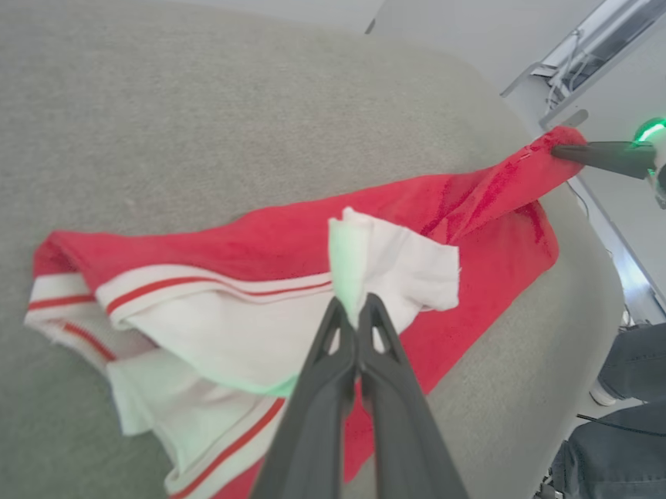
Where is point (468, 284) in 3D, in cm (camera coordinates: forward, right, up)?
(30.4, 11.3, -2.8)

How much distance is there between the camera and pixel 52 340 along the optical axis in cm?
16.1

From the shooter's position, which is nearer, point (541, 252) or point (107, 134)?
point (107, 134)

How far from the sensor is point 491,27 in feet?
3.410

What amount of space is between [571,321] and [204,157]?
1.310ft

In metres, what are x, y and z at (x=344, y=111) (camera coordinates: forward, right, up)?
(0.338, 0.011, 0.122)

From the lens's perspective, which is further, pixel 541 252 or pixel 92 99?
pixel 541 252

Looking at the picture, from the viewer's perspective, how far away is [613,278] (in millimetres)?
495

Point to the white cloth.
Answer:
[393,263]

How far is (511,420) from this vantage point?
0.917 feet

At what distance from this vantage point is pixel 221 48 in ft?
1.013

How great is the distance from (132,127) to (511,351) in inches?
12.81

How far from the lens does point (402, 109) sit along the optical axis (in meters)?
0.395

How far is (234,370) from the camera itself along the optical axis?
0.527ft

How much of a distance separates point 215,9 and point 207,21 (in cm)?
2.8

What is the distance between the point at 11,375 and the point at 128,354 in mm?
41

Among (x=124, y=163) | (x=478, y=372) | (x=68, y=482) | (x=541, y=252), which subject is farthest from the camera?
(x=541, y=252)

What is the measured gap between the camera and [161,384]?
152 mm
